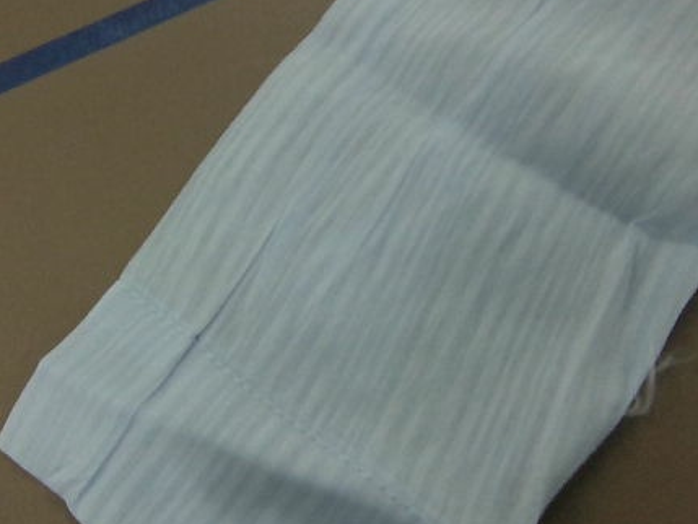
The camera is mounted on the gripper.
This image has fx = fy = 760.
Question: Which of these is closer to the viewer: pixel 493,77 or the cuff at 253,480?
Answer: cuff at 253,480

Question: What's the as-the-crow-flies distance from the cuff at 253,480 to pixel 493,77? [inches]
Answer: 4.9

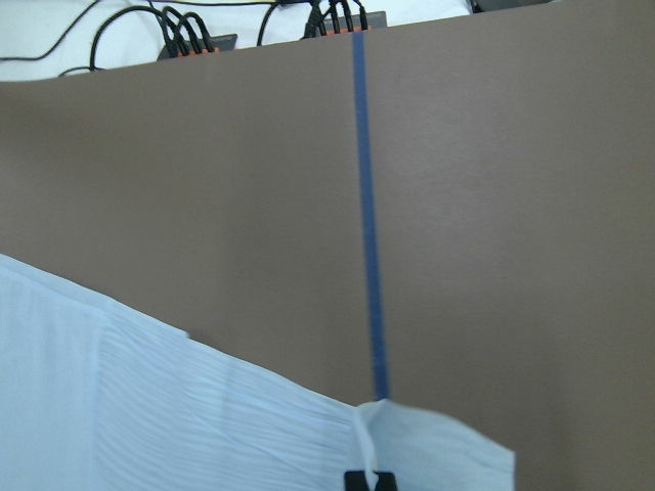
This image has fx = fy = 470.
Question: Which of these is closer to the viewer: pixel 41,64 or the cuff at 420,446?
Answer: cuff at 420,446

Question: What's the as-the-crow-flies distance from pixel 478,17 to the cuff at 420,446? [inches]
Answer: 13.5

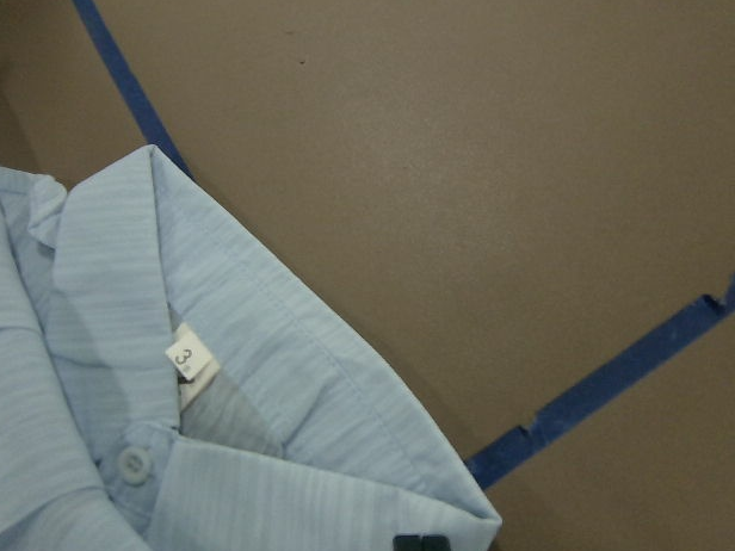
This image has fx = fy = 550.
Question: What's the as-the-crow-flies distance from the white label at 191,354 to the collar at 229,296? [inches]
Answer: 1.0

